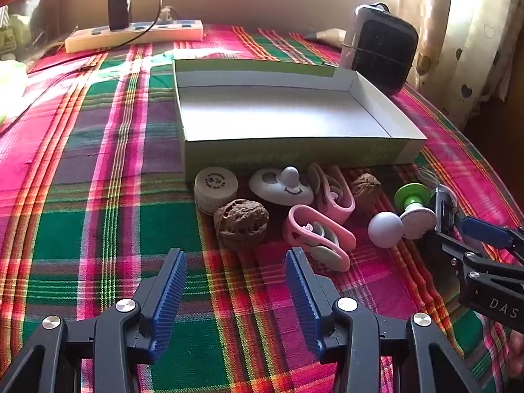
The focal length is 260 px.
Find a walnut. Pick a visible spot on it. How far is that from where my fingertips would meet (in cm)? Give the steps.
Where the fingertips would meet: at (235, 256), depth ≈ 13.1 cm
Walnut: at (241, 222), depth ≈ 13.7 cm
Forward = object depth − fingertip depth = 13.7 − 13.1 = 0.6 cm
Right of the fingertips ≈ 0.3 cm
Down from the fingertips ≈ -1.7 cm
Straight-line distance = √(forward² + right² + down²) = √(0.6² + 0.3² + (-1.7)²) = 1.8 cm
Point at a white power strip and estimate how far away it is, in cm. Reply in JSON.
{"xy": [177, 30], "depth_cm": 38.6}
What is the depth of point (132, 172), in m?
0.184
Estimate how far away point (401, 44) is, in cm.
29.0
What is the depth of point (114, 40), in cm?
36.8
